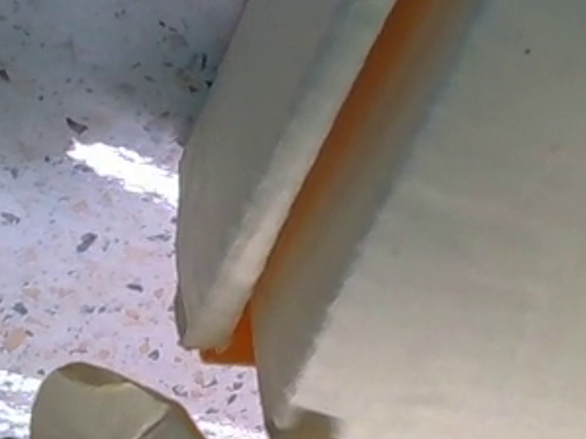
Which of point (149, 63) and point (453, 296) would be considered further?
point (149, 63)

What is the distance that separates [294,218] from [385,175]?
0.014 metres

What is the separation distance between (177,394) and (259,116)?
0.082 metres

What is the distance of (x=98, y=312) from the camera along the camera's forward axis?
0.139 metres

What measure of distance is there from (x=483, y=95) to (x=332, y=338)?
0.029 metres

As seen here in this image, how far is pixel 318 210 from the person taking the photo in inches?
3.18

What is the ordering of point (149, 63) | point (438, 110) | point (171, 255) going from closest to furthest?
1. point (438, 110)
2. point (149, 63)
3. point (171, 255)

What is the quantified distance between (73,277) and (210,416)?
0.151 ft

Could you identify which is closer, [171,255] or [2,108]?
[2,108]

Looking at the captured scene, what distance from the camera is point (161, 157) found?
0.400 feet

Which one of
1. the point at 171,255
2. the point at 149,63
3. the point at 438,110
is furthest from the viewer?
the point at 171,255

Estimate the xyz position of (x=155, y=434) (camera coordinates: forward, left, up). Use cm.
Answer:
(8.4, 1.5, -2.3)

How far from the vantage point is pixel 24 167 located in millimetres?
119

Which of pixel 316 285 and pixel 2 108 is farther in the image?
pixel 2 108

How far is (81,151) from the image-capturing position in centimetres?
11.9

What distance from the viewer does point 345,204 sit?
0.077 m

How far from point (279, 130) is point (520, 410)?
0.044m

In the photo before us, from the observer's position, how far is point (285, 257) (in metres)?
0.085

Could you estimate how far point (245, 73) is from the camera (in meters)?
0.100

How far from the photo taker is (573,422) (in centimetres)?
9.4

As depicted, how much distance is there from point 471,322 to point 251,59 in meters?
0.044

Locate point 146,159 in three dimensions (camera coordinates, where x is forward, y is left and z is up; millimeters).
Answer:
(122, 23, 9)

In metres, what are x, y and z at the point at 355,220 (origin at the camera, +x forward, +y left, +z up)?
(0.076, -0.006, 0.000)
